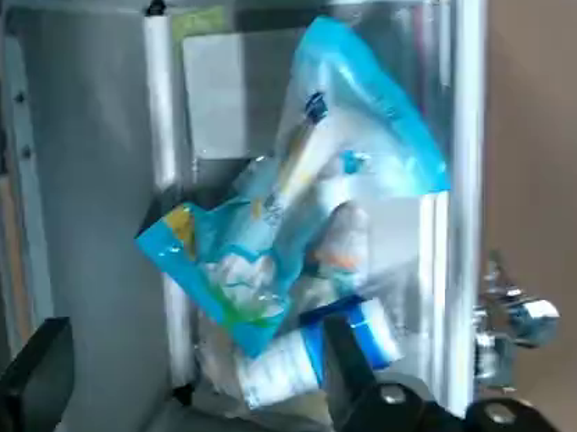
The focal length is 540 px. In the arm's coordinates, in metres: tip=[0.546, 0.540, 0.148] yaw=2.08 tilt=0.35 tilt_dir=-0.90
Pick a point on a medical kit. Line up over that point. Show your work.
Medical kit: pixel (467, 154)
Spot straight below the gripper: (287, 221)
Gap right in the image ≈ 0.069 m
Gap up in the image ≈ 0.052 m
Image right, in the arm's axes = (cos(yaw), sin(yaw)) = (cos(2.08), sin(2.08)) = (-0.487, 0.873)
Image up, in the arm's axes = (-sin(yaw), cos(yaw)) = (-0.873, -0.487)
Move = gap right × image right + gap up × image up = 0.069 × (-0.487, 0.873) + 0.052 × (-0.873, -0.487) = (-0.079, 0.035) m
Target = tip + move = (0.546, 0.540) + (-0.079, 0.035) = (0.467, 0.575) m
Length of the move = √((-0.079)² + 0.035²) = 0.086 m
Lined up before the move (within 0.02 m)? 0.086 ≥ 0.02, so no
